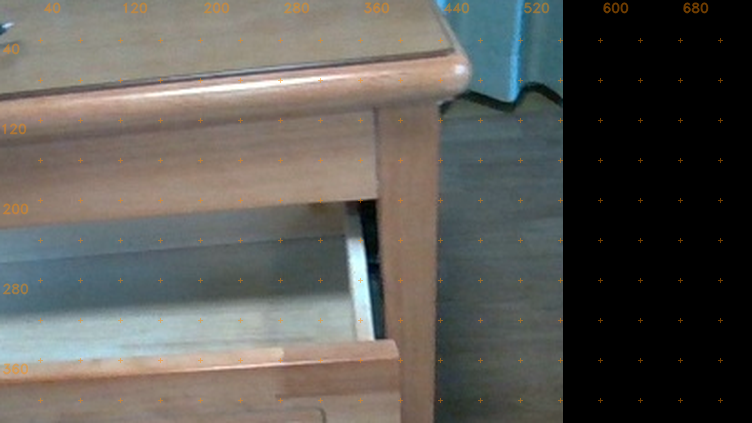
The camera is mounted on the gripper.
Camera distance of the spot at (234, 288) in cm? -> ~58.4 centimeters
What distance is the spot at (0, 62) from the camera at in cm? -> ~50.0 centimeters
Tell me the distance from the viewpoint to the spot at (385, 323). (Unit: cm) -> ~51.0 centimeters
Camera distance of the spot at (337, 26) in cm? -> ~48.4 centimeters
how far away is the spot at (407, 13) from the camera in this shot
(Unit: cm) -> ~49.2 centimeters
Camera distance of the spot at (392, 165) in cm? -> ~45.1 centimeters
